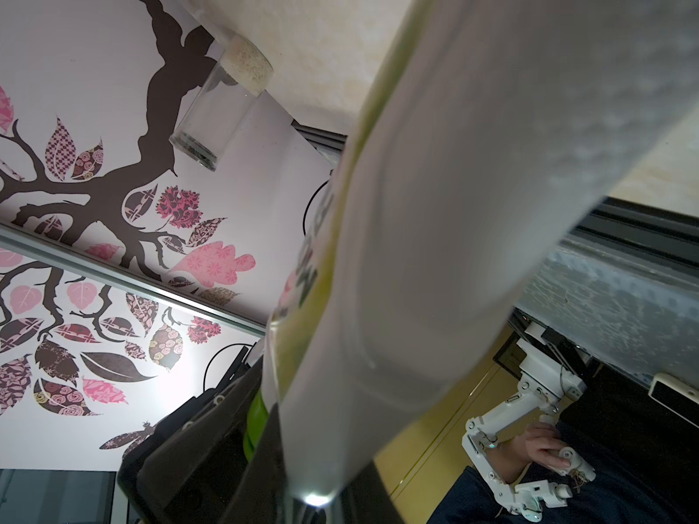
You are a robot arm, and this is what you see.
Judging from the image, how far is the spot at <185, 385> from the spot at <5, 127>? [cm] The spot at <185, 385> and the spot at <5, 127> sit about 60.4 centimeters from each other.
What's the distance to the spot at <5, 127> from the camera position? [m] The spot at <5, 127> has a depth from the camera of 0.370 meters.
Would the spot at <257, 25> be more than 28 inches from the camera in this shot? No
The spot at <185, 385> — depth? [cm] Looking through the camera, the spot at <185, 385> is about 71.8 centimeters away.
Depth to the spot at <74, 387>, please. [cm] The depth of the spot at <74, 387> is 56.4 centimeters.
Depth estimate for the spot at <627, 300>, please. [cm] Along the camera's viewing axis, the spot at <627, 300> is 30.3 centimeters out.
